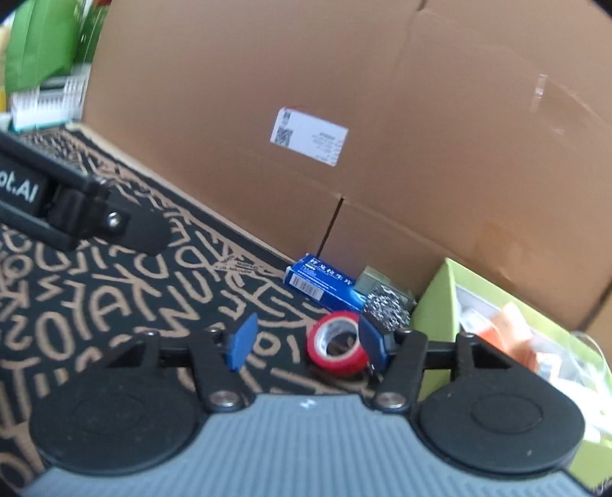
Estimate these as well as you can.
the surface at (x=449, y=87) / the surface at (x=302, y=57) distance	5.8 inches
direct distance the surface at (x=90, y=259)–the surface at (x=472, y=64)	14.9 inches
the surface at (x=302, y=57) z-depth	9.6 inches
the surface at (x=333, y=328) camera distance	8.2 inches
